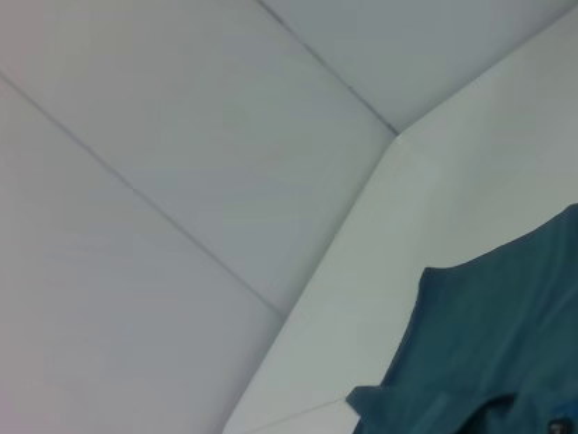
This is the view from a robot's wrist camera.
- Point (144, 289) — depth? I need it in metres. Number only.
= 1.096
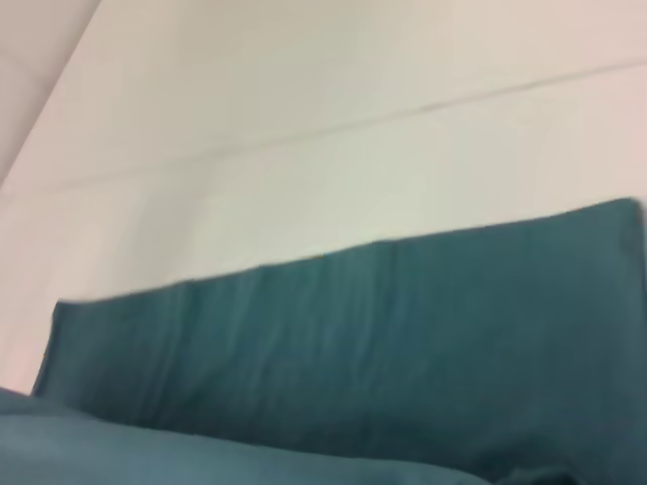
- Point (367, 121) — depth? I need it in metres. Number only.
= 0.504
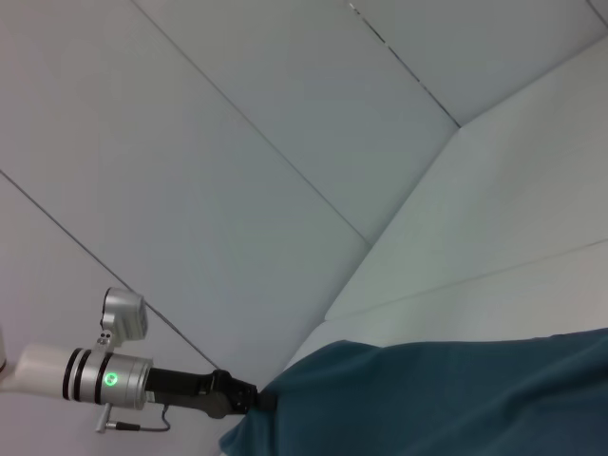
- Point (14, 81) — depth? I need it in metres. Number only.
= 0.941
